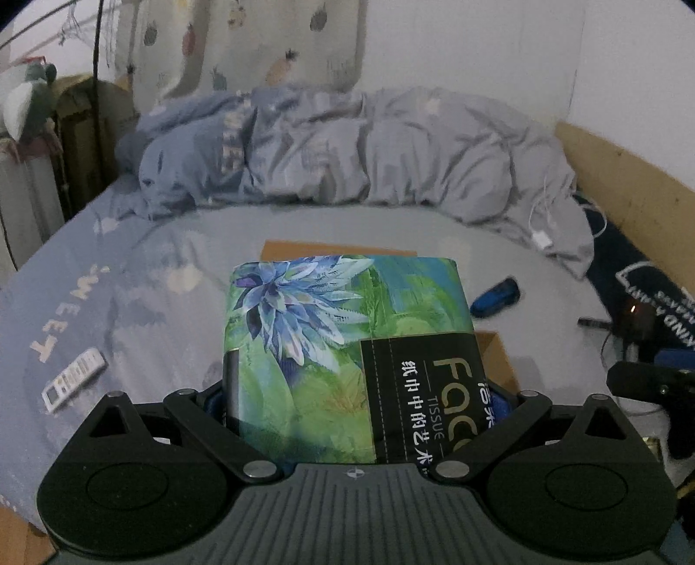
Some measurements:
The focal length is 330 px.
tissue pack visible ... Yes
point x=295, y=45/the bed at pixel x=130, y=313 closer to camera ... bed at pixel x=130, y=313
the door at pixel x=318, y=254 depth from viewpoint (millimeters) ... Can't see any door
